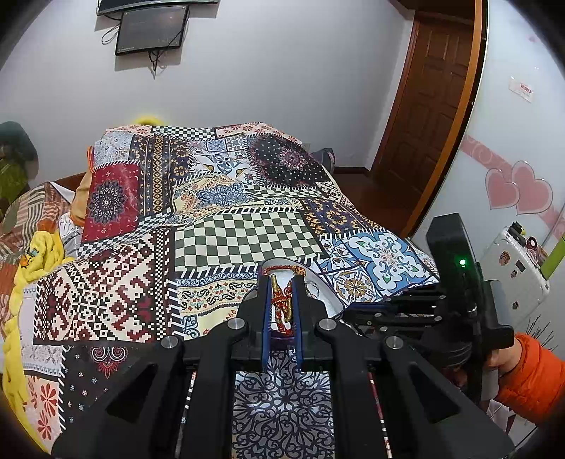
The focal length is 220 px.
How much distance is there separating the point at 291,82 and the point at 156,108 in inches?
36.62

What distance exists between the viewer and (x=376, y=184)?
82.51 inches

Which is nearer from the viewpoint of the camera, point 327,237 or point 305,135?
point 327,237

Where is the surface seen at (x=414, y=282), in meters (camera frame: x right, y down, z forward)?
(0.209, 0.088, 0.293)

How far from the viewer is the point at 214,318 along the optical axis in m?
0.20

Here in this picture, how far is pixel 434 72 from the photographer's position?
1168mm

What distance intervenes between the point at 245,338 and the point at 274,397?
0.12m

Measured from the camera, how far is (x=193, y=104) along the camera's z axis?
1.12 metres

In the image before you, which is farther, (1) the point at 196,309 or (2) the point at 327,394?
(1) the point at 196,309

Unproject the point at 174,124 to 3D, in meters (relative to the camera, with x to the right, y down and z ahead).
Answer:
(-0.696, -0.654, 1.143)

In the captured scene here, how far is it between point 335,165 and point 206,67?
1470 millimetres

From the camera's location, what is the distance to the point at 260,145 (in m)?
0.71

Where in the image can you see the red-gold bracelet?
(282,305)

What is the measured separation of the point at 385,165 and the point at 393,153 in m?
0.16

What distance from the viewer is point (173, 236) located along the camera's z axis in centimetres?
26.6

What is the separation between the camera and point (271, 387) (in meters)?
0.14

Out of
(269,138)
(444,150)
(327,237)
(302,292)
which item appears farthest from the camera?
(444,150)

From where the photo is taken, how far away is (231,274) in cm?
24.9
